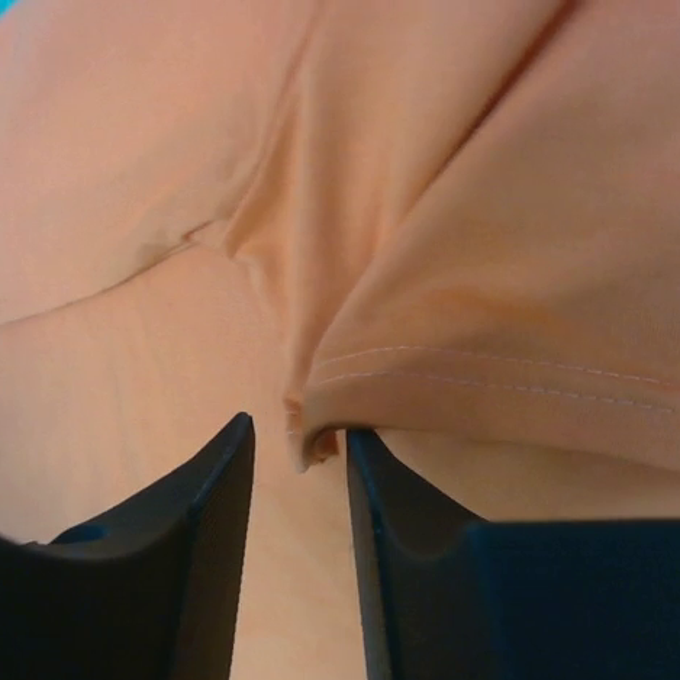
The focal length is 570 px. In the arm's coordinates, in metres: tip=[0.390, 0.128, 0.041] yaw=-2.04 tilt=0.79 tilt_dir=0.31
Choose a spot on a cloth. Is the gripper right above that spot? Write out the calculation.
Cloth: at (471, 231)
Spot straight below the gripper: (307, 419)
Offset right in the image: about 0.035 m
Offset up in the image: about 0.050 m
Image right, in the arm's axes = (cos(yaw), sin(yaw)) = (cos(-2.04), sin(-2.04)) = (-0.452, -0.892)
Image up, in the arm's axes = (-sin(yaw), cos(yaw)) = (0.892, -0.452)
Move = offset right * image right + offset up * image up = 0.035 * (-0.452, -0.892) + 0.050 * (0.892, -0.452) = (0.029, -0.054) m
Target = tip + move = (0.390, 0.128) + (0.029, -0.054) = (0.419, 0.074) m
Distance to move = sqrt(0.029^2 + (-0.054)^2) = 0.061 m
Lined up (within 0.02 m)? 0.061 >= 0.02, so no
